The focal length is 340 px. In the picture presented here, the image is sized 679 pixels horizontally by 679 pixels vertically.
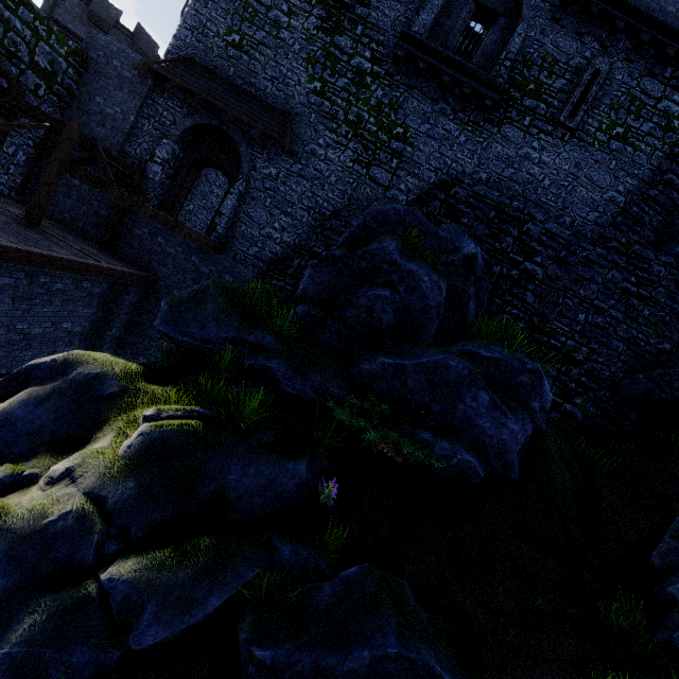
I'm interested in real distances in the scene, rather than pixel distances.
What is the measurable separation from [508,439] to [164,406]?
23.6ft

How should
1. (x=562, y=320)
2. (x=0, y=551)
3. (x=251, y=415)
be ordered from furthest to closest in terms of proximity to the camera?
(x=562, y=320), (x=251, y=415), (x=0, y=551)

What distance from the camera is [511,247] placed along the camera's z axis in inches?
484

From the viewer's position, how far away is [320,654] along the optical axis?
4445 millimetres

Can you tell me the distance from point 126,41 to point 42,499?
34043mm

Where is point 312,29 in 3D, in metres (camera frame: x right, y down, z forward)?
(-1.00, -11.46, 12.54)

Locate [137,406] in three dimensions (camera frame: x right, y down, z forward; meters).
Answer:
(-3.76, 1.25, 6.31)

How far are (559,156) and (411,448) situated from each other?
12.4 m

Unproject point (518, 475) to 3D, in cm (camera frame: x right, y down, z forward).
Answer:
(414, 316, 786)

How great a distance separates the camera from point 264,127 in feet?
39.7

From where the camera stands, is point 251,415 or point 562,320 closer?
point 251,415

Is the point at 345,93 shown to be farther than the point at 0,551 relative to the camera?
Yes

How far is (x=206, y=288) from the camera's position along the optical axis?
30.6 ft

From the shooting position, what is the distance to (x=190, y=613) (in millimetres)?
4754

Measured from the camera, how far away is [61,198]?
13.2 m

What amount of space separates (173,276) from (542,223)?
45.8ft

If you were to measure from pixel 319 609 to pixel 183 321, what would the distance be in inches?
254

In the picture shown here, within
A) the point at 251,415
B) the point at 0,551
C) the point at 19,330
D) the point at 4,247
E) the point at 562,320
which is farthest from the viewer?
the point at 562,320

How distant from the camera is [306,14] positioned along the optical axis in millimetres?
12523

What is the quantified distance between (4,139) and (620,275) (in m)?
20.4

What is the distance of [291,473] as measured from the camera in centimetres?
643

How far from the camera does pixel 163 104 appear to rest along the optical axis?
1292 cm

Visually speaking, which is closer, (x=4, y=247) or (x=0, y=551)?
(x=0, y=551)
